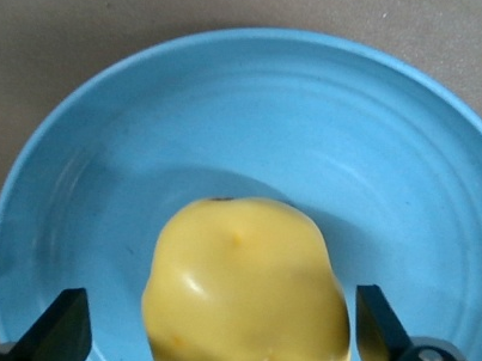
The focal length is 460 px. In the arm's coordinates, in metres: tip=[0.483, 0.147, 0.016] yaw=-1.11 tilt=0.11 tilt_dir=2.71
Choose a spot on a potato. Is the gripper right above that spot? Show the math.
Potato: at (245, 328)
Going straight down, the gripper lands at: (223, 324)
Offset right in the image ≈ 0.011 m
Offset up in the image ≈ 0.017 m
Image right, in the arm's axes = (cos(yaw), sin(yaw)) = (cos(-1.11), sin(-1.11)) = (0.445, -0.896)
Image up, in the arm's axes = (-sin(yaw), cos(yaw)) = (0.896, 0.445)
Move = offset right × image right + offset up × image up = 0.011 × (0.445, -0.896) + 0.017 × (0.896, 0.445) = (0.020, -0.002) m
Goal = tip + move = (0.483, 0.147) + (0.020, -0.002) = (0.503, 0.145) m
Distance to move = √(0.020² + (-0.002)²) = 0.02010 m
Lined up (within 0.02 m)? 0.02010 ≥ 0.02, so no
